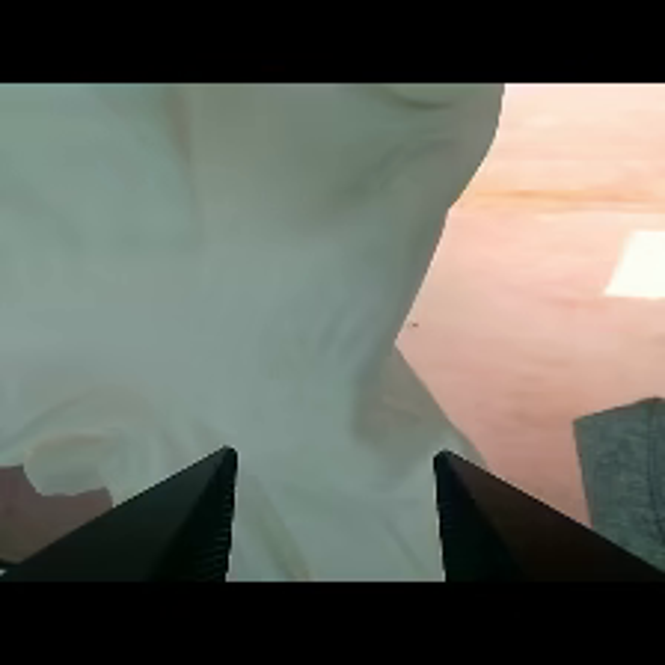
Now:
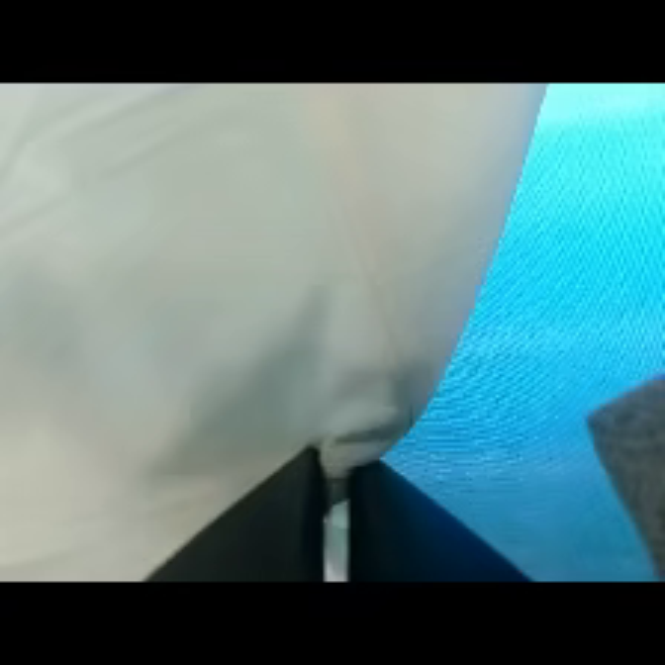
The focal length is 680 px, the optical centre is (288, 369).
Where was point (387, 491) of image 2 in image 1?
on the gripper
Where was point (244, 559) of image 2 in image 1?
on the gripper
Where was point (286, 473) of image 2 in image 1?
on the gripper
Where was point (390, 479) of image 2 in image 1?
on the gripper
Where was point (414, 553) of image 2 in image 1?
on the gripper
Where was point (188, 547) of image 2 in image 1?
on the gripper
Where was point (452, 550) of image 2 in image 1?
on the gripper
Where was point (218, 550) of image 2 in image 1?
on the gripper
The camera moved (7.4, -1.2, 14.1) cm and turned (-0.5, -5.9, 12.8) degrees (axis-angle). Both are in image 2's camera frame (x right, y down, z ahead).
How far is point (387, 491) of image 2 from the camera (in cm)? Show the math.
Match in image 1: it moves with the camera, so can't triangulate
Depth: about 13.4 cm
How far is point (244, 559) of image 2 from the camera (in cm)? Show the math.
Match in image 1: it moves with the camera, so can't triangulate
Depth: about 10.5 cm
